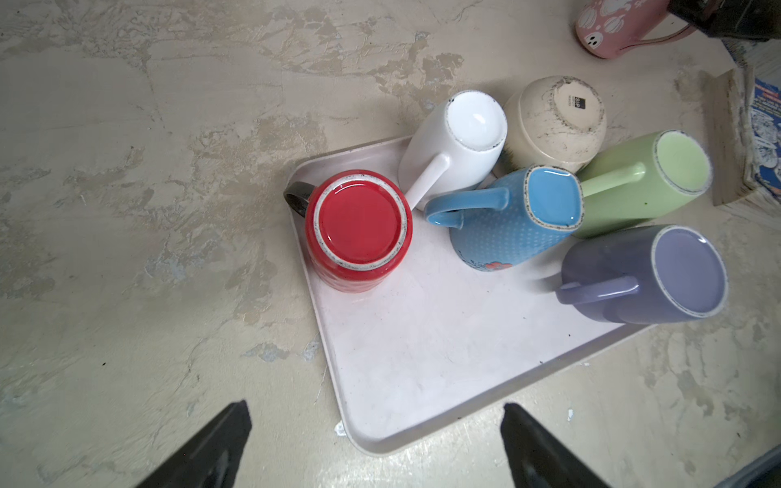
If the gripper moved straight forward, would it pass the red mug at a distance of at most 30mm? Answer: yes
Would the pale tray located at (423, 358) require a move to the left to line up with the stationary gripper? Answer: yes
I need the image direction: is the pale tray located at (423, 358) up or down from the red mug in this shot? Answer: down
